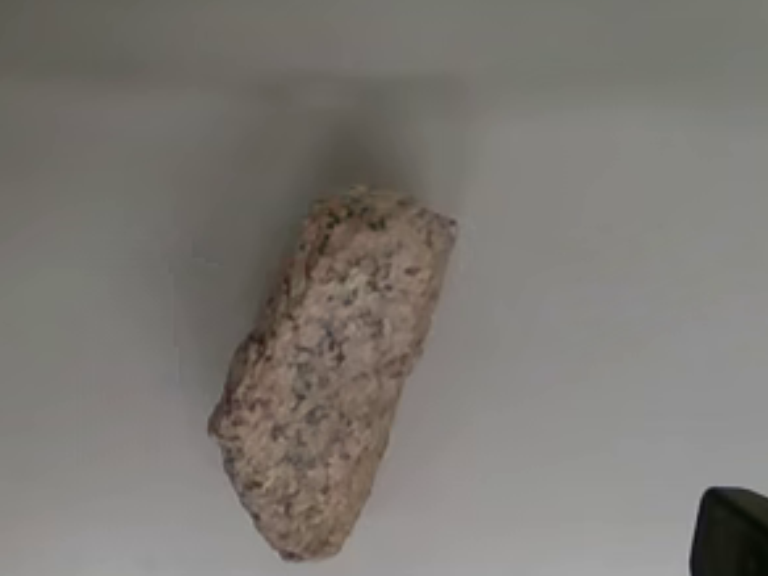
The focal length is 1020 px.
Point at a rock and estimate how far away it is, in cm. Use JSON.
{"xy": [303, 422], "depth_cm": 16.5}
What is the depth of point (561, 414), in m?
0.190
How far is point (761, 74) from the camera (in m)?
0.176
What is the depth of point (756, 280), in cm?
18.2
